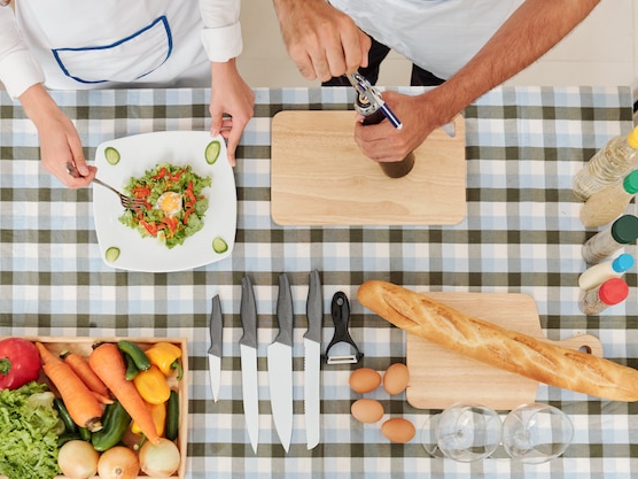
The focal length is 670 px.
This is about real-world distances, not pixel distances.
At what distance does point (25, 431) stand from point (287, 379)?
45cm

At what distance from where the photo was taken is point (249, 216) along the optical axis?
1284mm

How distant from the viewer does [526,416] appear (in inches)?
44.0

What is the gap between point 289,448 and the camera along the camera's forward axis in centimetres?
126

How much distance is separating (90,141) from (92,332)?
366 mm

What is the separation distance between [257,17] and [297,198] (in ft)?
3.53

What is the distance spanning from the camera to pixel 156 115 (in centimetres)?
131

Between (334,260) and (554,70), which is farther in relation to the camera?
(554,70)

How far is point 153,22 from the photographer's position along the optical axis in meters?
1.23

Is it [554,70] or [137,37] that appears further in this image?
[554,70]

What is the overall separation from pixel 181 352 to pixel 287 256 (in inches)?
10.3

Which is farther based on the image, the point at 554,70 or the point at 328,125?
the point at 554,70

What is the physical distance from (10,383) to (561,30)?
109cm

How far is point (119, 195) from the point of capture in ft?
4.03

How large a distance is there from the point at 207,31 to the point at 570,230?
769 mm

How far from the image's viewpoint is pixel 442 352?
1.23 meters

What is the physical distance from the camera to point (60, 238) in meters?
1.29

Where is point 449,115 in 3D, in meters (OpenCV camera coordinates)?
(0.22, -0.21, 1.11)

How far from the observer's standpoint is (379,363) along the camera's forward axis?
1.27 metres

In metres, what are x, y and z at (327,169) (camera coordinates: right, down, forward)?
(0.02, -0.13, 1.26)

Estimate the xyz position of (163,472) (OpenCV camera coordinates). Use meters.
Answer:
(-0.27, 0.40, 1.15)
